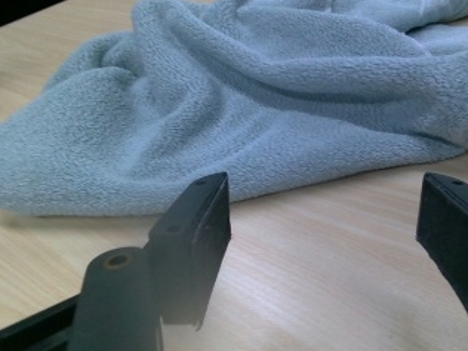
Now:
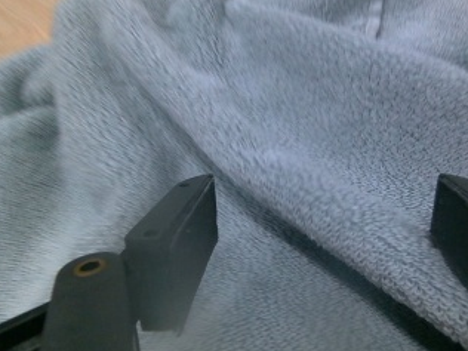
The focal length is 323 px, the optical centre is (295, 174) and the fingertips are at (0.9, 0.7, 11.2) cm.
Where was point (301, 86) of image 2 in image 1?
[292, 43]
